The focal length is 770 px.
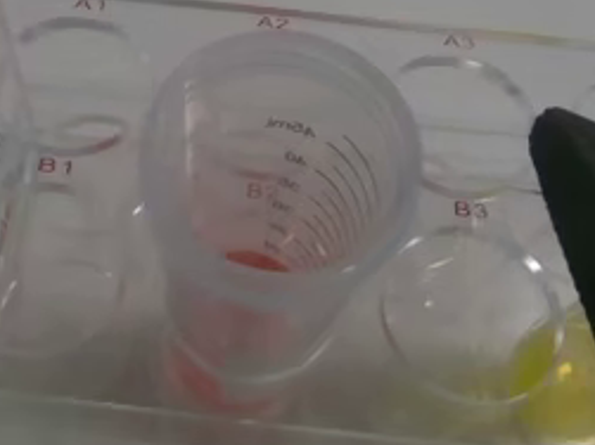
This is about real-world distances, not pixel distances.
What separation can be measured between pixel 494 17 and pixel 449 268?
9.9 centimetres

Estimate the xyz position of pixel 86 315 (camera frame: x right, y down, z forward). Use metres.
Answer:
(-0.054, 0.024, 0.192)

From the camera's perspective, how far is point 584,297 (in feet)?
0.37

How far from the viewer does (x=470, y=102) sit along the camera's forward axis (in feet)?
0.74

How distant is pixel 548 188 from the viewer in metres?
0.12

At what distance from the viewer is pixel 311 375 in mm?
196

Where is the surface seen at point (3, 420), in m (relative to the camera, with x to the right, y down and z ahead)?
(-0.071, 0.048, 0.183)

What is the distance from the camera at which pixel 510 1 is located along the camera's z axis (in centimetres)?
25.9

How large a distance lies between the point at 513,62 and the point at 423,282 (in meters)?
0.08

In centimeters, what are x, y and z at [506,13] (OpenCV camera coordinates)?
(6.7, -6.8, 25.7)

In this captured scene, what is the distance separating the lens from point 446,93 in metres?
0.23

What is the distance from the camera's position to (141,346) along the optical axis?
7.56 inches

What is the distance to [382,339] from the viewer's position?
0.20 m

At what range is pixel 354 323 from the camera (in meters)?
0.20
